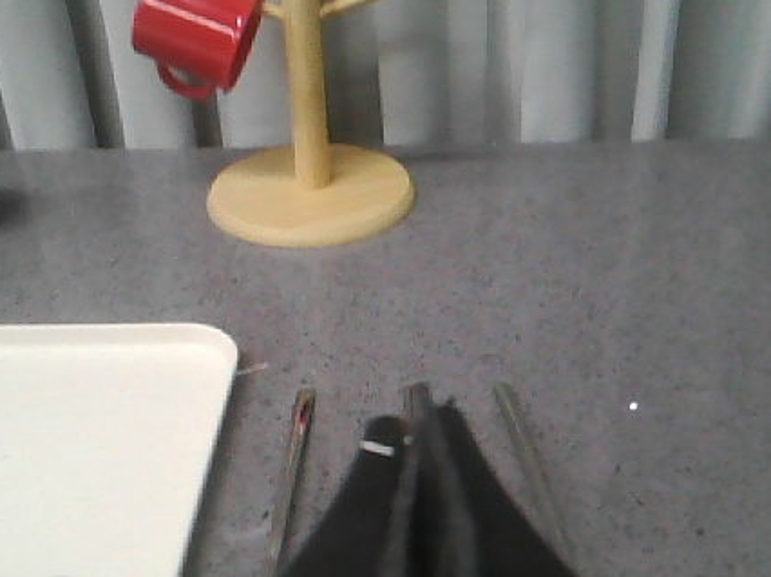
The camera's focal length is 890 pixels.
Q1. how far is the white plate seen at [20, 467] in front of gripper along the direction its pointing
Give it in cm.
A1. 24.9 cm

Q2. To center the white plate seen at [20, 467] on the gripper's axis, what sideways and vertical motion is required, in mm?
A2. 180 mm to the left, then 172 mm down

